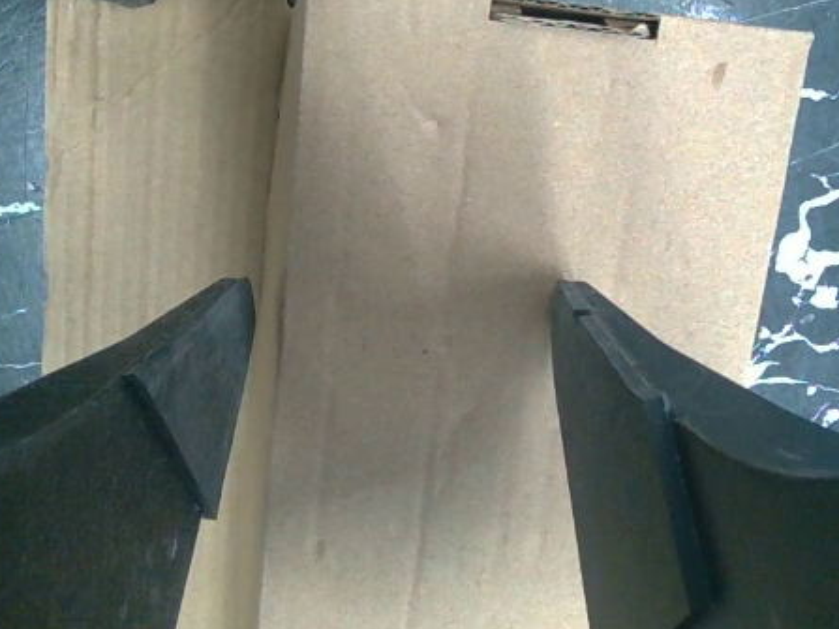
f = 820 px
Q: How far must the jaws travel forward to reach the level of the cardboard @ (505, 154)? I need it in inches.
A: 0.6 in
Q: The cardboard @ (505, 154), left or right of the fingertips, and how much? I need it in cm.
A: right 2.0 cm
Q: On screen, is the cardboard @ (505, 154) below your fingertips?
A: no
